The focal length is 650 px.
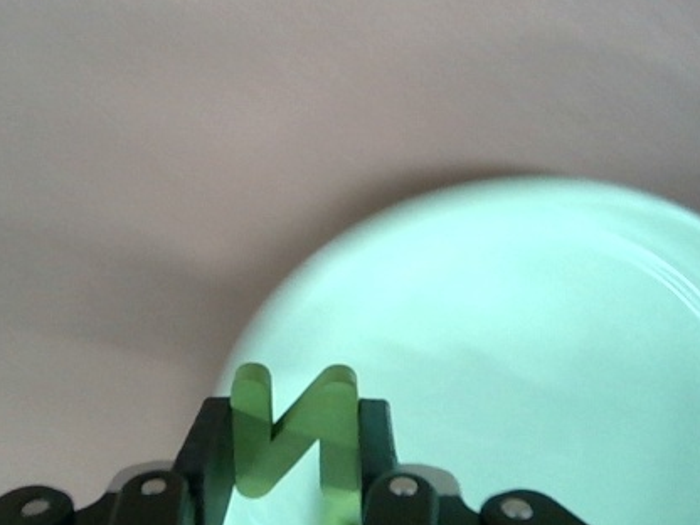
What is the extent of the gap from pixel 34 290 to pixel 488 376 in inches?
6.15

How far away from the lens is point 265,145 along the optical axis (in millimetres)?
203

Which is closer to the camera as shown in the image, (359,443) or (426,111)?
(359,443)

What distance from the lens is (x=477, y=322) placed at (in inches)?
8.58

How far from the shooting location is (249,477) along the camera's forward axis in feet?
0.508

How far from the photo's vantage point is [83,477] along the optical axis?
24.1 centimetres

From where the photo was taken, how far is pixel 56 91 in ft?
0.648

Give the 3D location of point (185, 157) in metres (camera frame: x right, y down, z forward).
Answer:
(-0.052, -0.034, 0.204)

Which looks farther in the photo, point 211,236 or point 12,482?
point 12,482

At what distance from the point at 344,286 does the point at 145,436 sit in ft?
0.310

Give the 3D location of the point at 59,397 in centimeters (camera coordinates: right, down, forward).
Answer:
(-10.3, 4.8, 23.1)

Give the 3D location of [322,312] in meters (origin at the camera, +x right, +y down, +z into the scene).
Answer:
(-0.009, 0.016, 0.210)

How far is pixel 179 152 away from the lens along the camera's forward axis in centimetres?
20.4

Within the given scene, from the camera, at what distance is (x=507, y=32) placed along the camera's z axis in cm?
19.3

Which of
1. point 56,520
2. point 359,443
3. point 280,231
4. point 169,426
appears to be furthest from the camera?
point 169,426

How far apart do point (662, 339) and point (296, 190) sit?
130mm

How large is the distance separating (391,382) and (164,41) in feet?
0.436

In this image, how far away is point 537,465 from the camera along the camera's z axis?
0.236 m

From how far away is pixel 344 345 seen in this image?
22.0cm

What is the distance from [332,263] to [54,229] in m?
0.095

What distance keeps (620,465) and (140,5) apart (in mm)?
221

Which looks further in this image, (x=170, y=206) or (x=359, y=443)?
(x=170, y=206)

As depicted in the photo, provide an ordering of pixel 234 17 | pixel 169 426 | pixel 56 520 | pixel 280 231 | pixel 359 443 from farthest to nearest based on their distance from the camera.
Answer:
pixel 169 426 > pixel 280 231 > pixel 234 17 > pixel 359 443 > pixel 56 520
